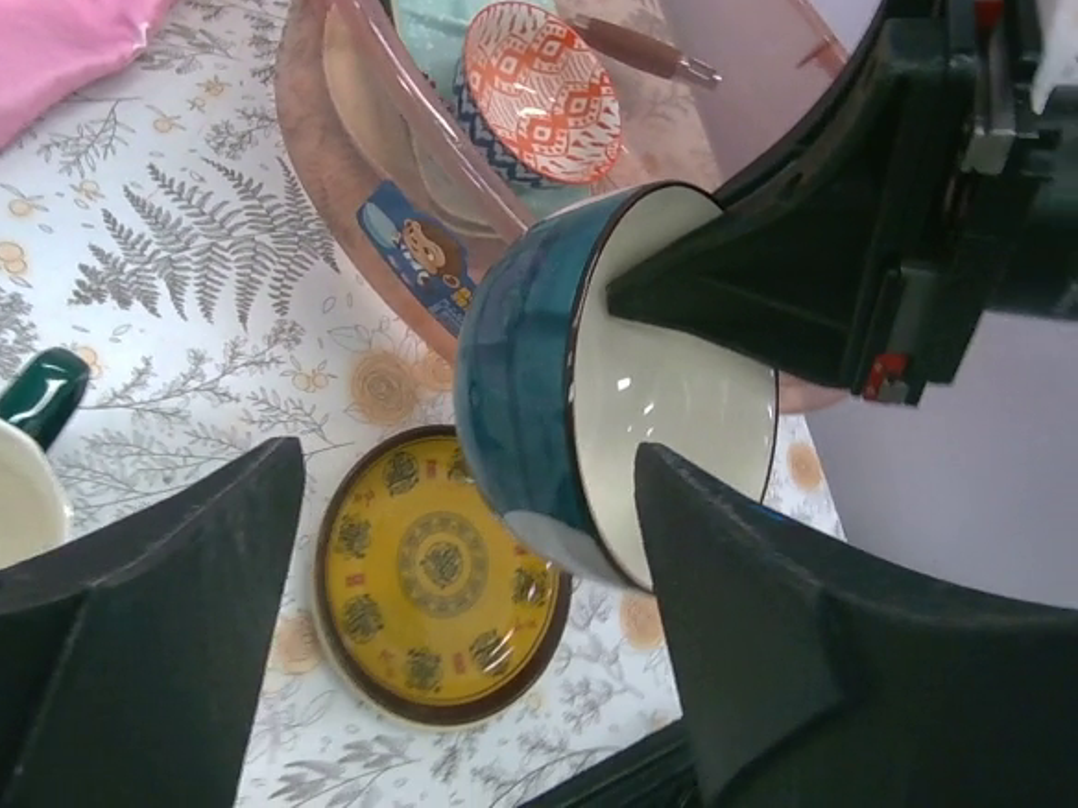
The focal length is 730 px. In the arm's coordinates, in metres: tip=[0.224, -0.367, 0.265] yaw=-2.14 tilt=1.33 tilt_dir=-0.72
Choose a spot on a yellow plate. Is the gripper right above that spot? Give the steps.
Yellow plate: at (440, 615)
Spot straight below the gripper: (196, 581)
Offset right in the image ≈ 0.122 m
Offset up in the image ≈ -0.009 m
Image right, in the arm's axes = (cos(yaw), sin(yaw)) = (cos(-2.14), sin(-2.14)) = (-0.539, -0.842)
Image up, in the arm's axes = (-sin(yaw), cos(yaw)) = (0.842, -0.539)
Move = offset right × image right + offset up × image up = 0.122 × (-0.539, -0.842) + (-0.009) × (0.842, -0.539) = (-0.073, -0.098) m
Target = tip + move = (0.224, -0.367) + (-0.073, -0.098) = (0.151, -0.465) m
Distance to move = √((-0.073)² + (-0.098)²) = 0.122 m
Lined up (within 0.02 m)? 0.122 ≥ 0.02, so no
